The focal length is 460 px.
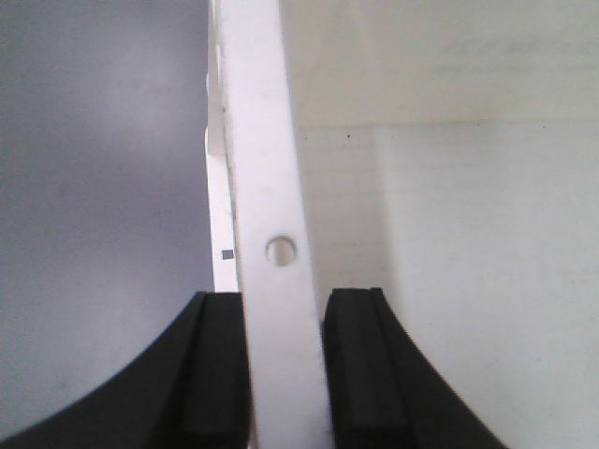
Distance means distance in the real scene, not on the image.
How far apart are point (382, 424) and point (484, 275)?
322 mm

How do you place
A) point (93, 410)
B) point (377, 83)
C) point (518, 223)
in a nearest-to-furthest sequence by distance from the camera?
1. point (93, 410)
2. point (377, 83)
3. point (518, 223)

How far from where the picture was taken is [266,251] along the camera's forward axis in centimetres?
9.2

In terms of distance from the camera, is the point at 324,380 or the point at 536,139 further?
the point at 536,139

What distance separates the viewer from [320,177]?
36.8cm

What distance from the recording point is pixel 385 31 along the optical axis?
0.220m

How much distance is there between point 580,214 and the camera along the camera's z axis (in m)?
0.410

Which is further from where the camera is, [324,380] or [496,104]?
[496,104]

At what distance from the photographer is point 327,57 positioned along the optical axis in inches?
9.35

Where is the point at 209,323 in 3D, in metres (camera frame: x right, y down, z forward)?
(-0.017, 0.025, 0.097)

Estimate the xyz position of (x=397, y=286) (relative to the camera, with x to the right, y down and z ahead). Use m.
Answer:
(0.080, 0.061, 0.340)

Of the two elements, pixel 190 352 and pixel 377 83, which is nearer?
pixel 190 352

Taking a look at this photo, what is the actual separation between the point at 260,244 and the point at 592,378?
1.141 feet

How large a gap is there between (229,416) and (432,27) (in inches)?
8.22

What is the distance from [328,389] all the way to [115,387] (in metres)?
0.037

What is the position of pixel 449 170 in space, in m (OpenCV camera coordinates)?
(0.135, -0.028, 0.390)

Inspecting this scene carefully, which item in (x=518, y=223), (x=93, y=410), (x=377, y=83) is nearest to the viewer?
(x=93, y=410)

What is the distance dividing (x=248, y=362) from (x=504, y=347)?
0.314m

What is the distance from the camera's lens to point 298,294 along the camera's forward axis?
9.0 cm

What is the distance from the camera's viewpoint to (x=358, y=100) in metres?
0.301

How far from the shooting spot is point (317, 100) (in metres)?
0.293

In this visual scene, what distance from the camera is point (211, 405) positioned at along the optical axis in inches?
3.04

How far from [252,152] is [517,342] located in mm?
327
